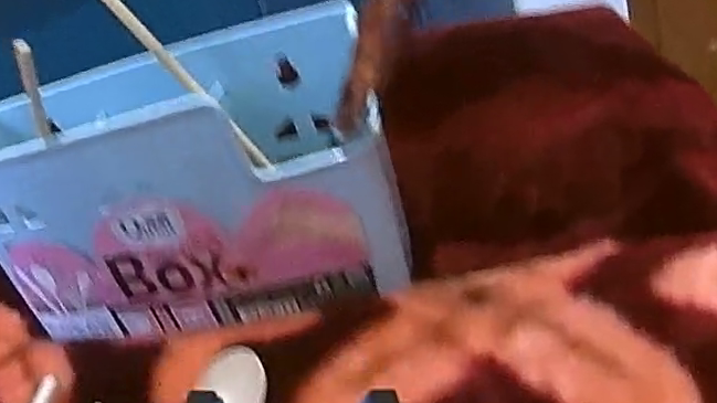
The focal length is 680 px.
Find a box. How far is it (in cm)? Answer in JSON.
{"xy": [134, 226], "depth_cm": 26.8}
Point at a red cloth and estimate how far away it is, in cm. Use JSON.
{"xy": [656, 371], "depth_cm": 19.5}
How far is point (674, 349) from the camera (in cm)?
19.8
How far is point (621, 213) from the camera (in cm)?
28.8
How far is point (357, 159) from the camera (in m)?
0.247
